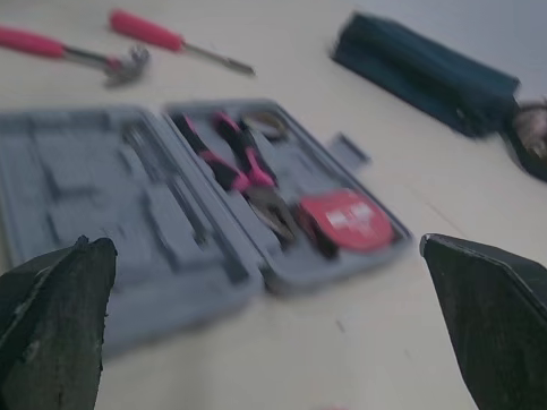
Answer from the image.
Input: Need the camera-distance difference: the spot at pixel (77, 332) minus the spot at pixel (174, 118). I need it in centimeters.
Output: about -28.7 centimetres
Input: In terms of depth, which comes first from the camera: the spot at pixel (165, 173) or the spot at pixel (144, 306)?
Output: the spot at pixel (144, 306)
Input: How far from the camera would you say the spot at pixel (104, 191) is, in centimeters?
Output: about 27.3 centimetres
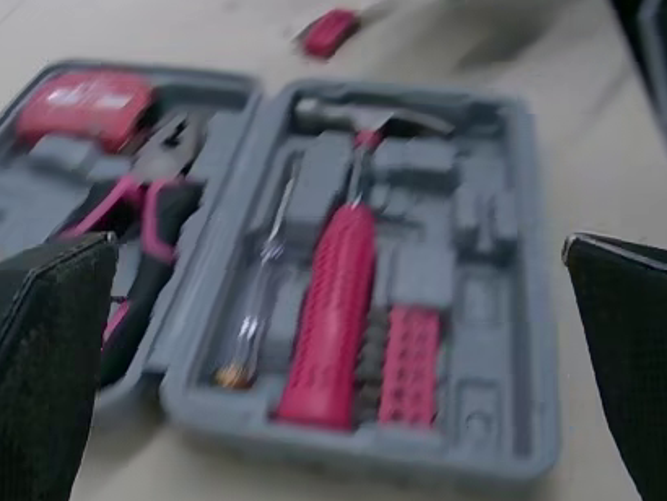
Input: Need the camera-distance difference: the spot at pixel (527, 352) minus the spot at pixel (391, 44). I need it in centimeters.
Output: about -19.8 centimetres
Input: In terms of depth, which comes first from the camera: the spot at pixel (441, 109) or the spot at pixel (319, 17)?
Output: the spot at pixel (441, 109)
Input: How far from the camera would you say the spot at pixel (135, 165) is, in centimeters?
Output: about 27.4 centimetres
